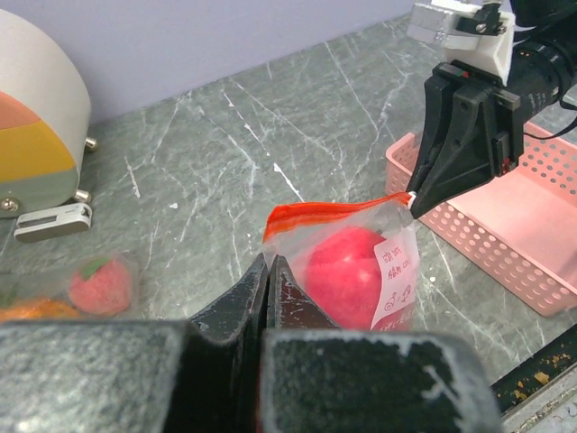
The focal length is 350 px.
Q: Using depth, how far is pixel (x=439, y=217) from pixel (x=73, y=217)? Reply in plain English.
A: I get 52.9 centimetres.
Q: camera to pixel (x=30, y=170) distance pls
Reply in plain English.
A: The camera is 47.4 centimetres from pixel (x=30, y=170).
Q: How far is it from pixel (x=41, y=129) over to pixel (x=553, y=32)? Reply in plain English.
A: approx 54.0 centimetres
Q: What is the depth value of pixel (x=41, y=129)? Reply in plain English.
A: Close to 43.3 centimetres.
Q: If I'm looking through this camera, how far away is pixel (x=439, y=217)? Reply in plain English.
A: Its depth is about 47.9 centimetres.
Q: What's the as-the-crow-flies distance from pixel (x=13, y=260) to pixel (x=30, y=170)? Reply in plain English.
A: Straight line: 14.5 centimetres.
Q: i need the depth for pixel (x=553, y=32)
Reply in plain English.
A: I'd say 27.6 centimetres.
